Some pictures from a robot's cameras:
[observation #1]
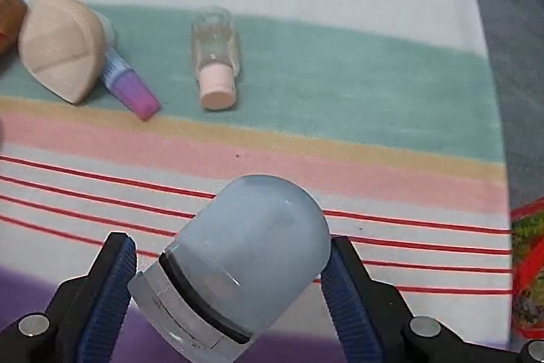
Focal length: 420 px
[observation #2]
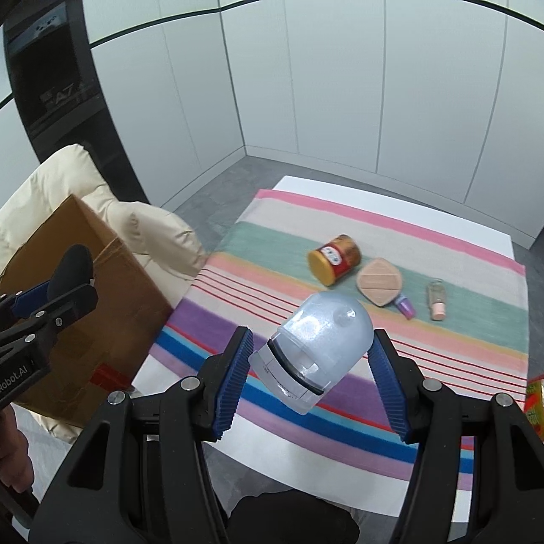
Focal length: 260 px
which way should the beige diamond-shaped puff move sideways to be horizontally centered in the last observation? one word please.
left

